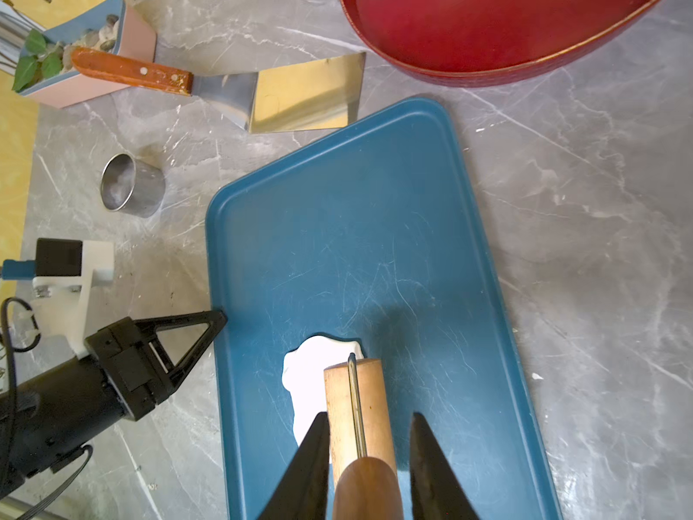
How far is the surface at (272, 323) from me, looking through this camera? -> The camera sees the surface at (272, 323) at a depth of 0.288m.
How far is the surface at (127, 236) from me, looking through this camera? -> The camera sees the surface at (127, 236) at a depth of 0.410m.
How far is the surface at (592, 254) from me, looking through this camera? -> The camera sees the surface at (592, 254) at a depth of 0.190m.
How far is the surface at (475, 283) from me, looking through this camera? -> The camera sees the surface at (475, 283) at a depth of 0.215m.
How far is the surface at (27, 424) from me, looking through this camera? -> The camera sees the surface at (27, 424) at a depth of 0.201m.
